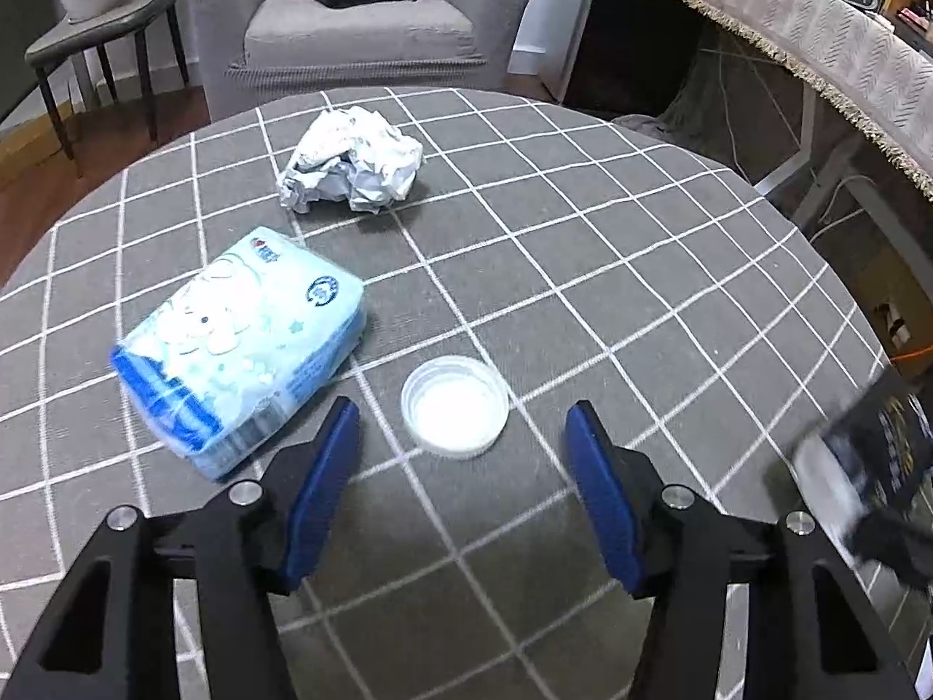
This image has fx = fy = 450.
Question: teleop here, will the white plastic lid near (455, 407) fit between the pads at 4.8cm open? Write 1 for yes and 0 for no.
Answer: 1

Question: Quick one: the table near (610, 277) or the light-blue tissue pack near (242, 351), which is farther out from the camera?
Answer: Looks like the table.

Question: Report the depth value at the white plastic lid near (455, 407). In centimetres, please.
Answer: Approximately 13.0cm.

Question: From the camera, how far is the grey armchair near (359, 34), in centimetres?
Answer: The depth is 77.4cm.

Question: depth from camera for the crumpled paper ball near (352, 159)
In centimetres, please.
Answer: About 15.8cm.

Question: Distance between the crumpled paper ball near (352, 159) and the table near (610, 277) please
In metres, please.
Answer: That's roughly 0.114m.

